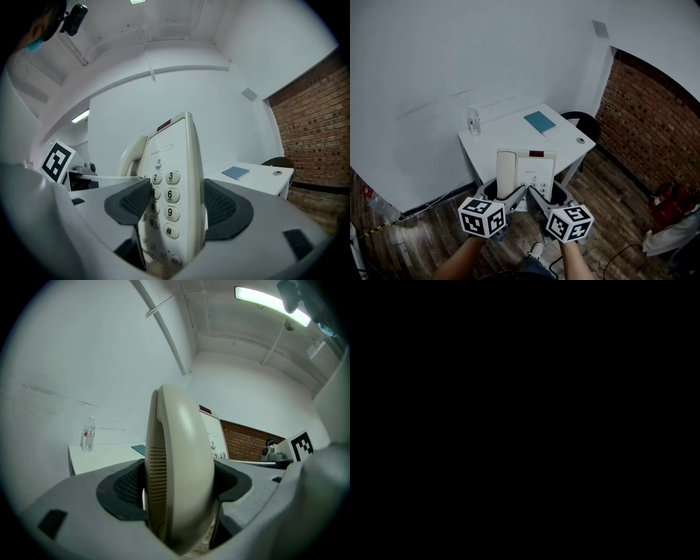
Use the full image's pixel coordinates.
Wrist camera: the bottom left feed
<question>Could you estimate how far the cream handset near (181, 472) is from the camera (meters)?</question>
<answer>0.054 m</answer>
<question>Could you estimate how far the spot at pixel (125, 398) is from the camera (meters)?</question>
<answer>0.642 m</answer>
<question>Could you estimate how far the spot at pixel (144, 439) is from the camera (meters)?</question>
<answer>1.031 m</answer>
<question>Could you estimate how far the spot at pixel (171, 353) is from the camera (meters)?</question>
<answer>1.044 m</answer>
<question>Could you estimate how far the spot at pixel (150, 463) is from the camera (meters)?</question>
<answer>0.078 m</answer>
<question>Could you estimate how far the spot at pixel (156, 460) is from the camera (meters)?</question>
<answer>0.080 m</answer>
